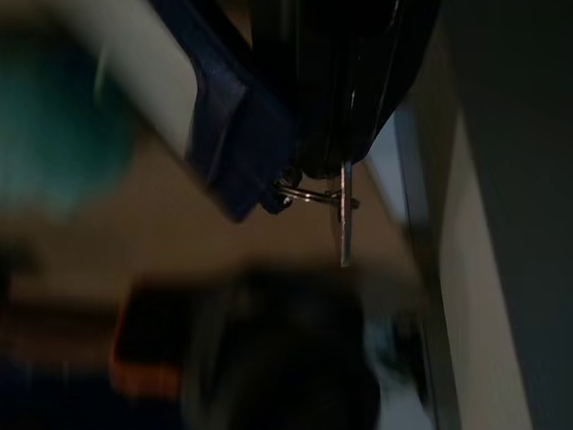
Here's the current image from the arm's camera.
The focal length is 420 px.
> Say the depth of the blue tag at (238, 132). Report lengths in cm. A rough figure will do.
Around 7 cm.
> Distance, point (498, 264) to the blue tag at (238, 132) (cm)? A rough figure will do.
Roughly 24 cm in a straight line.
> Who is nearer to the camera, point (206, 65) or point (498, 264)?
Point (206, 65) is closer to the camera.
